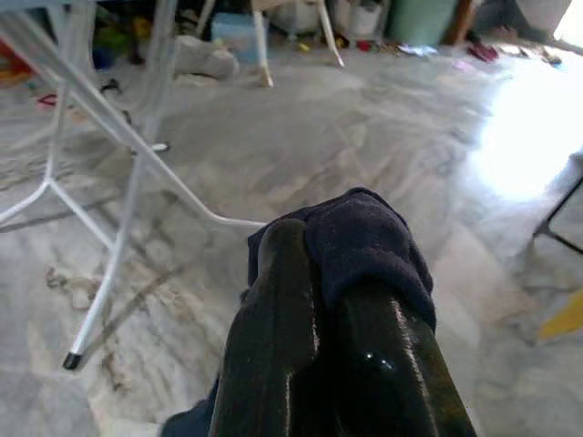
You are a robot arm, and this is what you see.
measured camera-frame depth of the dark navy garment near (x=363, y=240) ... 6.9 centimeters.
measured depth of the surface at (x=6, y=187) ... 103.8 centimeters.
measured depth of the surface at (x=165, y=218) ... 103.2 centimeters.
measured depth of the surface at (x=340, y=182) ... 124.8 centimeters.
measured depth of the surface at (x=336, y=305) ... 6.2 centimeters.
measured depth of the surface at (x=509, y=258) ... 109.7 centimeters.
